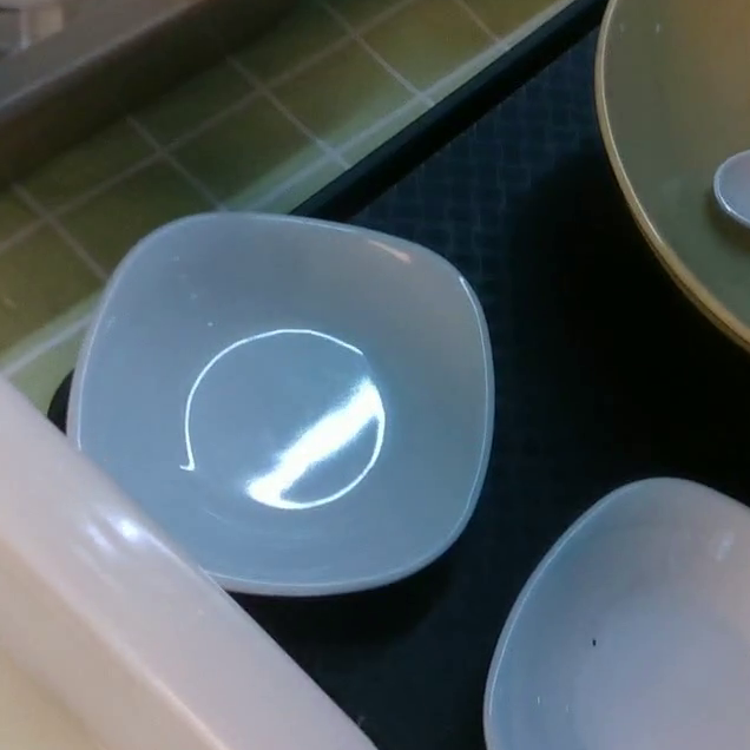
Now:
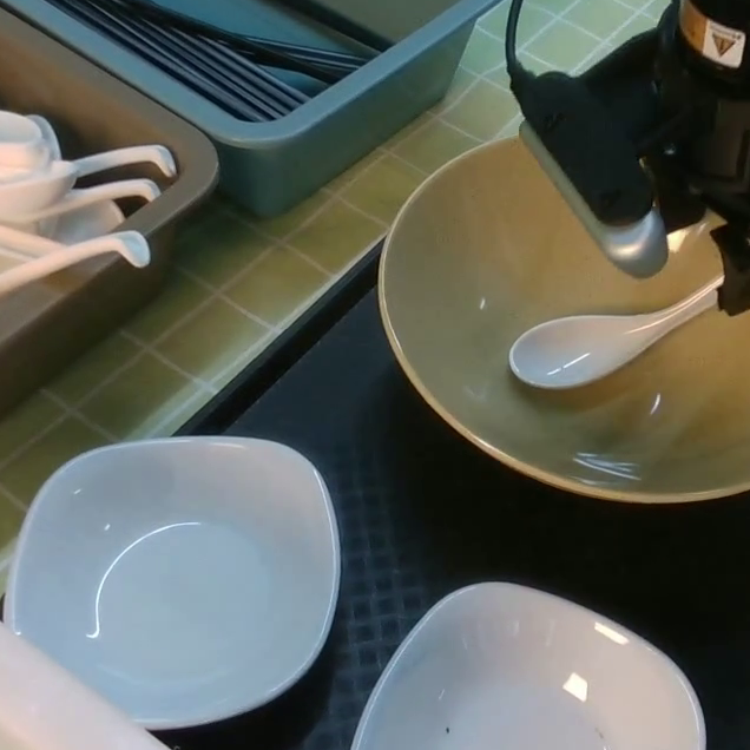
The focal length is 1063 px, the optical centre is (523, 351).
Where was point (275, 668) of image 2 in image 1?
[406, 542]
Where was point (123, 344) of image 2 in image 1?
[233, 79]
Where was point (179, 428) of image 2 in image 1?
[301, 204]
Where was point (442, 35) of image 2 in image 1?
out of view
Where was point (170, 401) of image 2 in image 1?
[286, 165]
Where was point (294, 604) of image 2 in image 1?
[431, 460]
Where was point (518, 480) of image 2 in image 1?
[705, 348]
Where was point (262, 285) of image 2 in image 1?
[411, 35]
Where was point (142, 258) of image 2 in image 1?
out of view
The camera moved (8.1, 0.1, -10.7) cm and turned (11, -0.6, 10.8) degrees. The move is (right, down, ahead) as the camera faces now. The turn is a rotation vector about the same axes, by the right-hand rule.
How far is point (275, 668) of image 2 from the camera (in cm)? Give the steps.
Match in image 1: (406, 542)
Lens distortion: small
Without the rotation = (406, 542) rotated by (-11, 0.6, -10.8) degrees = (471, 781)
Shift in x = 471 − 275 = 196 px
Pixels from centre = 471 − 523 = -52 px
Depth = (focal length × move right − pixels from centre × move ahead) ÷ shift = (1063 × 8.1 − (-52) × (-10.7)) ÷ 196 = (8610.3 − 556.4) ÷ 196 = 8053.9 ÷ 196 = 41.1 cm
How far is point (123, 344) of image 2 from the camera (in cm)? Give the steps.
Match in image 1: (233, 79)
Lens distortion: small
Without the rotation = (233, 79) rotated by (-11, 0.6, -10.8) degrees = (226, 344)
Shift in x = 226 − 123 = 103 px
Pixels from centre = 226 − 523 = -297 px
Depth = (focal length × move right − pixels from centre × move ahead) ÷ shift = (1063 × 8.1 − (-297) × (-10.7)) ÷ 103 = (8610.3 − 3177.9) ÷ 103 = 5432.4 ÷ 103 = 52.7 cm
